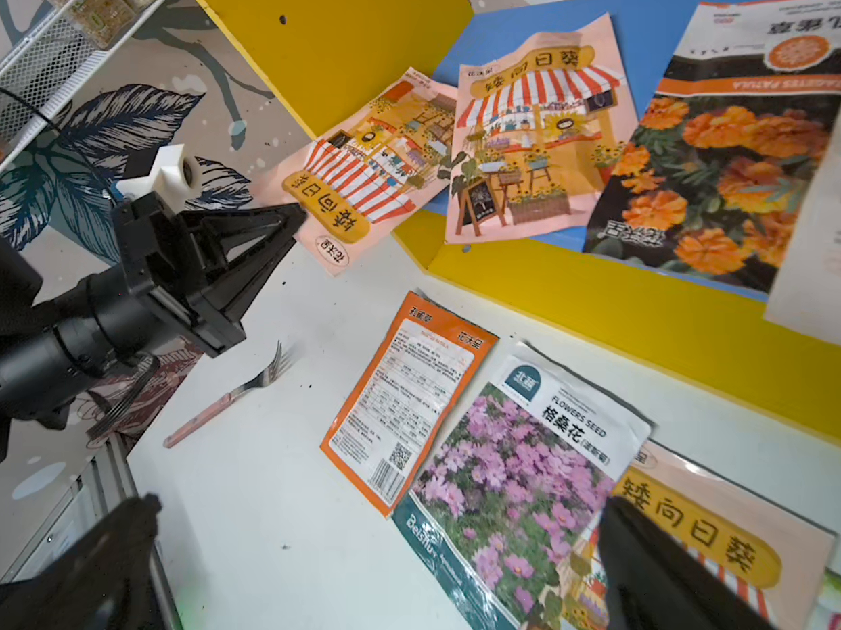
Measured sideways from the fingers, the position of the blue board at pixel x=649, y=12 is 0.183m right.
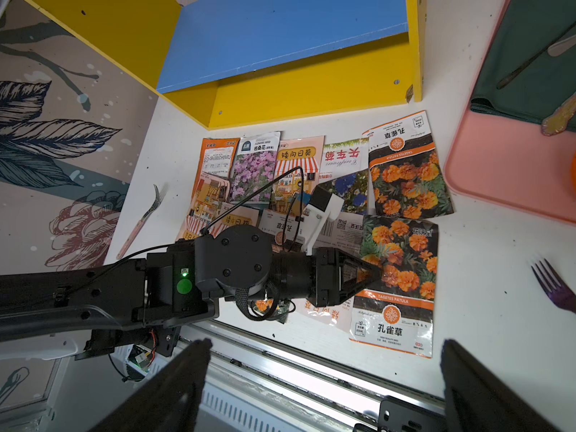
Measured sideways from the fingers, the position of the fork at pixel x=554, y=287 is 0.280m right.
